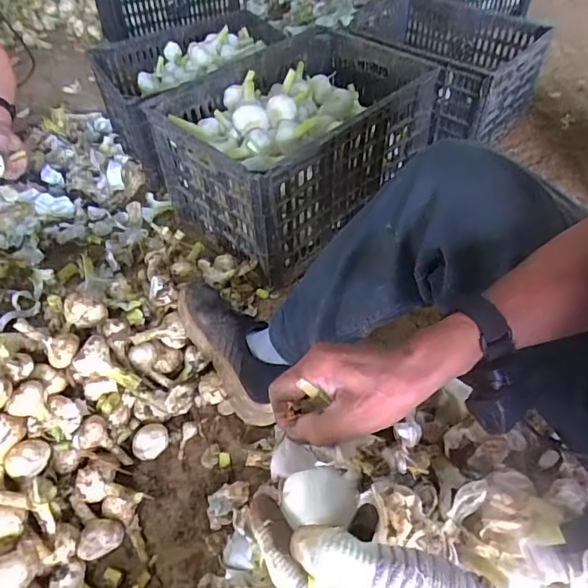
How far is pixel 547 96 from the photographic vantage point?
4.270 ft

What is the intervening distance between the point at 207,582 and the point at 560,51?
1742mm

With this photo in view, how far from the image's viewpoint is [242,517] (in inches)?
24.45

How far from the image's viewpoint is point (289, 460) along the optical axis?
0.33 m

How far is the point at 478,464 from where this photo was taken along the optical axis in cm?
61.8

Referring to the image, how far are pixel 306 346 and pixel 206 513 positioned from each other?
0.27 metres

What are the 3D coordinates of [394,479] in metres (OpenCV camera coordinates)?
(0.137, 0.254, 0.635)

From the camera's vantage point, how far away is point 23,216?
992 mm

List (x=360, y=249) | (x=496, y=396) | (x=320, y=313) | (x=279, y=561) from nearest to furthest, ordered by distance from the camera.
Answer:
1. (x=279, y=561)
2. (x=496, y=396)
3. (x=360, y=249)
4. (x=320, y=313)

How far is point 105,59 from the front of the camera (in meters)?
1.10

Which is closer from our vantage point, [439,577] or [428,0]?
[439,577]

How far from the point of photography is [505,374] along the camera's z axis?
0.35m

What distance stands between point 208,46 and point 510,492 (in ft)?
3.52

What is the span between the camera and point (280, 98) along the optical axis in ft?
2.71

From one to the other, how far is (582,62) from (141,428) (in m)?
1.67

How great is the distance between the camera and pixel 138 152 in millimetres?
1063

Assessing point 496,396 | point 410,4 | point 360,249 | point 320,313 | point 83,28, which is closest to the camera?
point 496,396

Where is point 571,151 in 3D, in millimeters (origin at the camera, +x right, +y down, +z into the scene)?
(687, -353, 1149)

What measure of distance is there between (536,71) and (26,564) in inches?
53.84

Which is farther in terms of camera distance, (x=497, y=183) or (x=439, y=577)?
(x=497, y=183)

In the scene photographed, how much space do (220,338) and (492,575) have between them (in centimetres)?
46.3

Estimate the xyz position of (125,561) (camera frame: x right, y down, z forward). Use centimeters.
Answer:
(-22.2, 35.2, 61.2)

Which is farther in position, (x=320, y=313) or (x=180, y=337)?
(x=180, y=337)
